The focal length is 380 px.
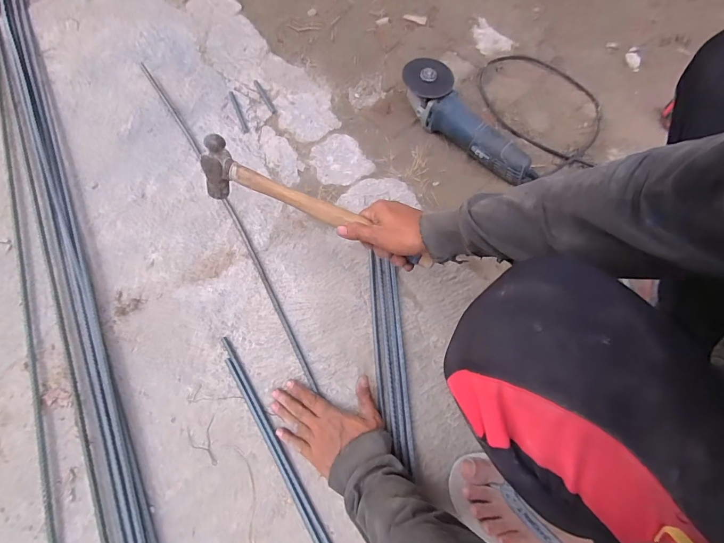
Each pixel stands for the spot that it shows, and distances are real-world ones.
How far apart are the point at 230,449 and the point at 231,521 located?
9.2 centimetres

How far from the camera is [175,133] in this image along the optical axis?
0.775 metres

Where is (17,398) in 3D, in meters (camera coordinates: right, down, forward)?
(-0.544, 0.201, 0.599)

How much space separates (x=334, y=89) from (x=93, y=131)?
508 mm

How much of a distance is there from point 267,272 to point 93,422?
342mm

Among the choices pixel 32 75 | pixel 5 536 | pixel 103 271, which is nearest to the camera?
pixel 5 536

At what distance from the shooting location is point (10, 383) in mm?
607

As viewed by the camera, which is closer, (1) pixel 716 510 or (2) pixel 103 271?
(1) pixel 716 510

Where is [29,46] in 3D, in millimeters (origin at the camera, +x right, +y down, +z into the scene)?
(-774, -524, 882)

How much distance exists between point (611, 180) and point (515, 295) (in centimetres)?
20.3

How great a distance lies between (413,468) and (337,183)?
495 mm

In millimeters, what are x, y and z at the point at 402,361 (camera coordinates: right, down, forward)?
(63, 141, 592)

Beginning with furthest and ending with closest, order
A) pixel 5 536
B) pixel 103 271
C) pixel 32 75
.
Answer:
pixel 32 75
pixel 103 271
pixel 5 536

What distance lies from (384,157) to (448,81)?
17.6cm

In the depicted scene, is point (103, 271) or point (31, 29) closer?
point (103, 271)

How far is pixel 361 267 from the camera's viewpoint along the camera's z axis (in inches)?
25.79

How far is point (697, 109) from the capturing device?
34.8 centimetres

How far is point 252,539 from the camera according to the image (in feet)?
1.685

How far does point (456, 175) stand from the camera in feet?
2.381

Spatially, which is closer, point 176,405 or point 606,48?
point 176,405

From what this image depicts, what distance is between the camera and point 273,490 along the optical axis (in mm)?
541

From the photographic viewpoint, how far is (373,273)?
0.648 meters

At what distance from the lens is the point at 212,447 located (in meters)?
0.559
